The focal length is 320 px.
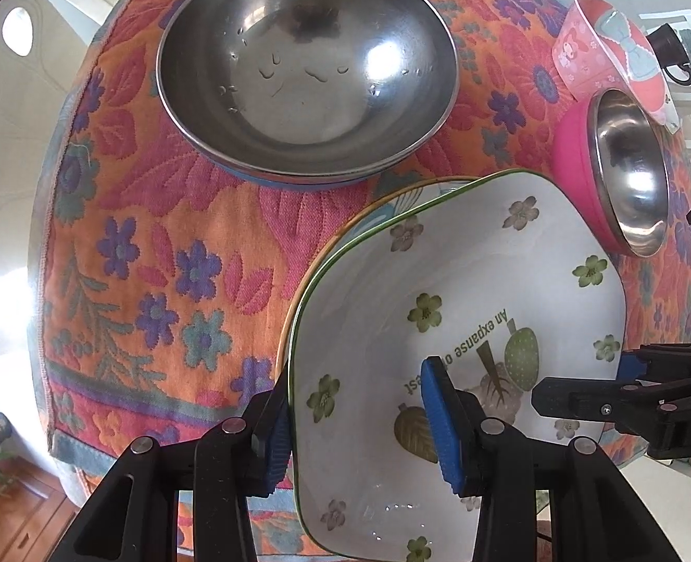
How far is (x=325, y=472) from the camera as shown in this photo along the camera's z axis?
9.7 cm

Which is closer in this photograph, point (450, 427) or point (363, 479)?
point (450, 427)

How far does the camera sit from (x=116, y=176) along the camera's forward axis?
0.423 ft

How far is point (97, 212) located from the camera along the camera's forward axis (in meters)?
0.13

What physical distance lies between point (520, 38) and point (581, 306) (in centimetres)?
21.9

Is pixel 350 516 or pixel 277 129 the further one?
pixel 277 129

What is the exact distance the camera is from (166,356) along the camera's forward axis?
0.460ft

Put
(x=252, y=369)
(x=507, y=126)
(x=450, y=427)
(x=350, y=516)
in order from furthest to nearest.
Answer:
(x=507, y=126) > (x=252, y=369) > (x=350, y=516) > (x=450, y=427)

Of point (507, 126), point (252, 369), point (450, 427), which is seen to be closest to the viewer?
point (450, 427)

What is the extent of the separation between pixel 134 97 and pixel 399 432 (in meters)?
0.21

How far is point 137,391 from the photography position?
137 mm

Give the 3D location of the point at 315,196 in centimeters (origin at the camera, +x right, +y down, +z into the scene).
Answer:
(-1.5, -4.1, 15.2)

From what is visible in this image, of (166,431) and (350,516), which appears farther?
(166,431)

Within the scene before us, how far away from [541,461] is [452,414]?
0.095 ft

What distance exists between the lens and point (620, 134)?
5.57 inches

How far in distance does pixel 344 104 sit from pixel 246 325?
0.387ft

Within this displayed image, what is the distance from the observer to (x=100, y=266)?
0.13 m

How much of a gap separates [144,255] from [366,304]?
11.2cm

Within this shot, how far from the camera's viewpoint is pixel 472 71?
0.546ft

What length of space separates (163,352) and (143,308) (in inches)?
0.95

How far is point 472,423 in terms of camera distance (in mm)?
76

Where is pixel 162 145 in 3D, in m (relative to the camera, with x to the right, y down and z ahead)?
(-0.094, -0.068, 0.134)

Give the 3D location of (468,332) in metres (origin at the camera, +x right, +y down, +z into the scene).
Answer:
(0.050, 0.021, 0.122)
